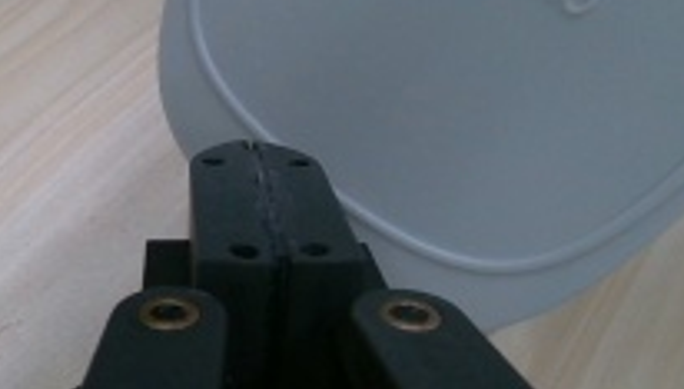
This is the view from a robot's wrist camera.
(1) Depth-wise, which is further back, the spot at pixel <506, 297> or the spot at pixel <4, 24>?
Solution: spot at pixel <4, 24>
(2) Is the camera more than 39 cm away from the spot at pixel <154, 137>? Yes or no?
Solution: No.
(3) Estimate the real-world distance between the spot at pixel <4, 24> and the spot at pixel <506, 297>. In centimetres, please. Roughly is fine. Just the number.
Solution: 21
